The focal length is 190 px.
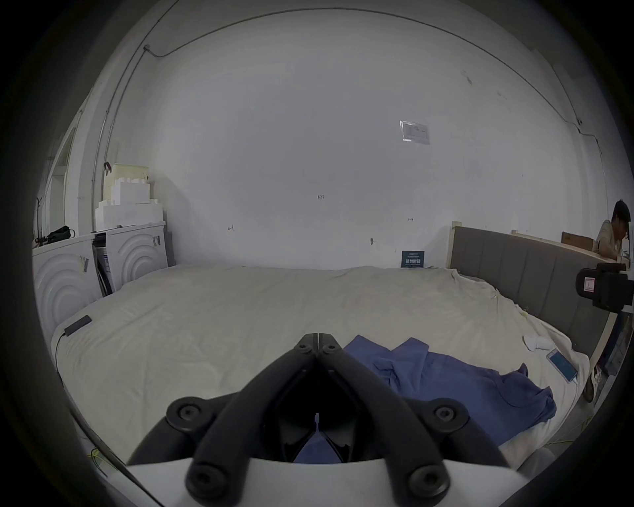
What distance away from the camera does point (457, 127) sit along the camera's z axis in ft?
3.151

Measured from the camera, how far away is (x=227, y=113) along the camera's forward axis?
1058 mm

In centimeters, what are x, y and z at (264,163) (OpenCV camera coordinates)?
(-36.0, -61.3, 113.8)

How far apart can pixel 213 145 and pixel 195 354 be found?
1400 millimetres

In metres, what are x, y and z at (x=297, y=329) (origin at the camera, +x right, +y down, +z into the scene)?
(-0.061, 0.227, 0.529)

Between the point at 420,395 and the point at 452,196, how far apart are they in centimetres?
133.1

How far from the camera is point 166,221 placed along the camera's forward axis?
1.266 meters

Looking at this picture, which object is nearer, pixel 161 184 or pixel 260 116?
pixel 260 116

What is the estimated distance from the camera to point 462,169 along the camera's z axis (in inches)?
40.83

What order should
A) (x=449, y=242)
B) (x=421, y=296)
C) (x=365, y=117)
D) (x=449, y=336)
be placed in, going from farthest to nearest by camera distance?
1. (x=449, y=242)
2. (x=365, y=117)
3. (x=421, y=296)
4. (x=449, y=336)

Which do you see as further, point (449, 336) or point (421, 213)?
point (421, 213)

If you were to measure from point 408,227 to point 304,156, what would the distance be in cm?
84.3

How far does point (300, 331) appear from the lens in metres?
0.523

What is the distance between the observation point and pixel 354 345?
0.453m

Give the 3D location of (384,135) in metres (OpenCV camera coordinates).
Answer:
(0.451, -0.800, 1.046)

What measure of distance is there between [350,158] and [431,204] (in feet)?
2.116

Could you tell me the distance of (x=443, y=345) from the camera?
409 millimetres

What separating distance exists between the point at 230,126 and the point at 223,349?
1429mm

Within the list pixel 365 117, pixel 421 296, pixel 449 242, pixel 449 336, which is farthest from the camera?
pixel 449 242

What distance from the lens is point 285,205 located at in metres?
1.189

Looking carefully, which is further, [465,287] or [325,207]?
[325,207]

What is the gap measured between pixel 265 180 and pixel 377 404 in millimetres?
1294

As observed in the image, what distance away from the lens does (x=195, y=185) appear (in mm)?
1193
